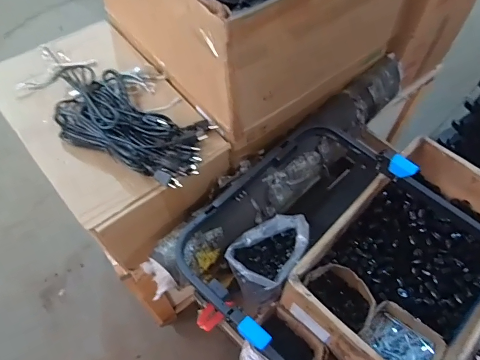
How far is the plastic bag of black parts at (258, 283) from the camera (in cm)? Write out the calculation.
Endpoints: (231, 271), (309, 229)
Real size ≈ 20.8 cm
Apparent size = sqrt((309 - 231)^2 + (271 - 229)^2) = 89 px
Focal length ≈ 380 px
Depth = focal length * real size / apparent size = 380 * 20.8 / 89 = 88.8 cm
